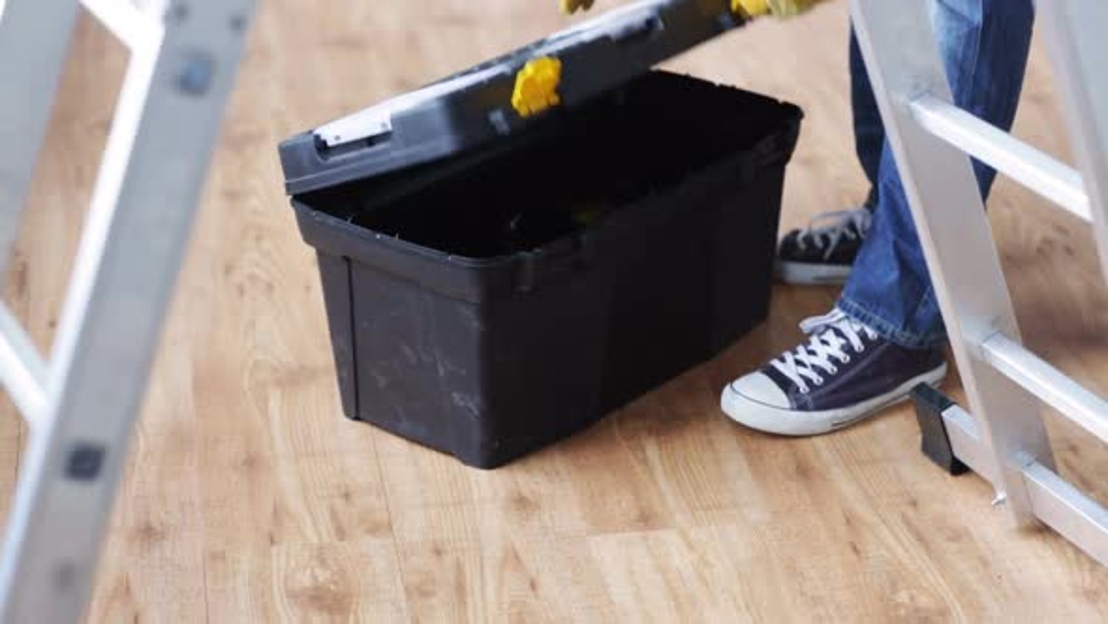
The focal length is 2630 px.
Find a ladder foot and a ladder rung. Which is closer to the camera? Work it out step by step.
Ladder foot: at (936, 429), depth: about 317.8 cm
Ladder rung: at (1005, 155), depth: about 268.8 cm
Comparison: 268.8 < 317.8
Answer: ladder rung
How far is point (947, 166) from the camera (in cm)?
286.0
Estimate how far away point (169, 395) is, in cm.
336.6
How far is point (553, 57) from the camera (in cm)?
303.8
